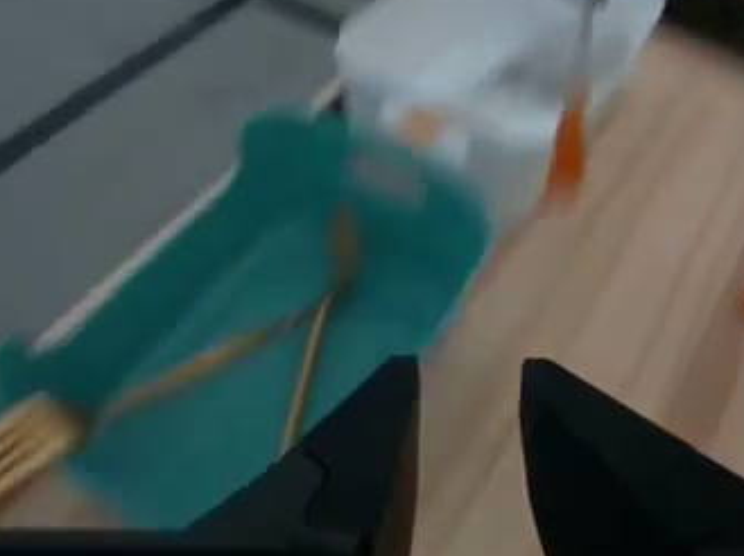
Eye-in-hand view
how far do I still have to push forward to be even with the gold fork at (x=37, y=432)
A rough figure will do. 132 mm
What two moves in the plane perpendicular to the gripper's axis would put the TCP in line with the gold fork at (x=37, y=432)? left 148 mm, down 90 mm
